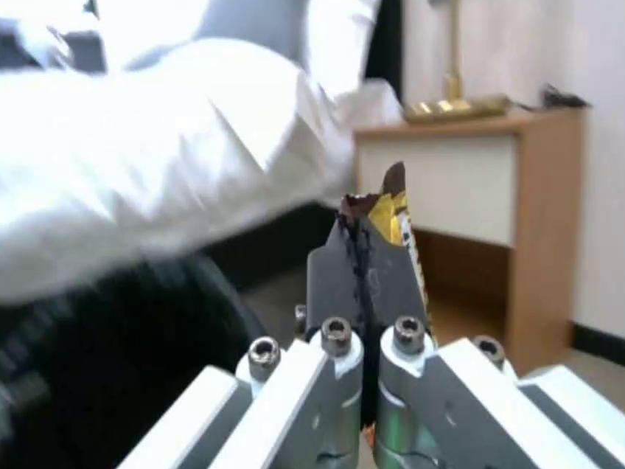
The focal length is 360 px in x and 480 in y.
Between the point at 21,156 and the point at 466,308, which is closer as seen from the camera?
the point at 21,156

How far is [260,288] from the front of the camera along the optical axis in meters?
0.908

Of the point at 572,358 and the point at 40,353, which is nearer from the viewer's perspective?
the point at 40,353

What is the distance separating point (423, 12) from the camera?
1049mm

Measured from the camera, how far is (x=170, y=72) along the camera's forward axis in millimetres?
676

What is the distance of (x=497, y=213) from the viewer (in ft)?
2.143

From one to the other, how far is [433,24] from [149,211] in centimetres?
85.4

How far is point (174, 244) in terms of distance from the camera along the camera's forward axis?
0.681m

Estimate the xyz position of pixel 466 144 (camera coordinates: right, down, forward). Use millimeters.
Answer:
(288, -126, 671)

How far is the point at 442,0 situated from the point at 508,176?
0.557m

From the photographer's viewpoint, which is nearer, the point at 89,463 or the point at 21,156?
the point at 89,463

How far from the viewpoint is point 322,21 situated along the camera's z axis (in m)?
0.961

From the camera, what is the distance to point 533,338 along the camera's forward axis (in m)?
0.719

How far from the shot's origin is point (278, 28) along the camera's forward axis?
907 mm

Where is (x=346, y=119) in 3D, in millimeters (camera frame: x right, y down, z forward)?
(92, -236, 987)

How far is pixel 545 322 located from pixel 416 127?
413mm

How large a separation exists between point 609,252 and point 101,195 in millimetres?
1035
